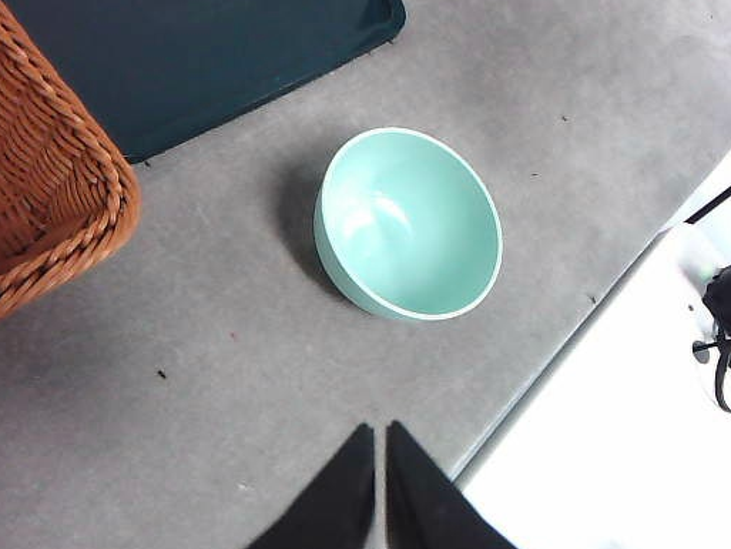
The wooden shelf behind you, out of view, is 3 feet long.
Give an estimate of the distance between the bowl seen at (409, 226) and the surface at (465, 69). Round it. 6 inches
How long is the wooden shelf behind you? The wooden shelf is 3 feet long.
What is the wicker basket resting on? The wicker basket is resting on a grey surface.
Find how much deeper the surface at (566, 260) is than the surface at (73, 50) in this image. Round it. 5 inches
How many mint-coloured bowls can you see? There is one mint-coloured bowl.
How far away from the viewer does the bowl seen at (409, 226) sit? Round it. 17 inches
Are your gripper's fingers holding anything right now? No, nothing is held between the gripper's fingers.
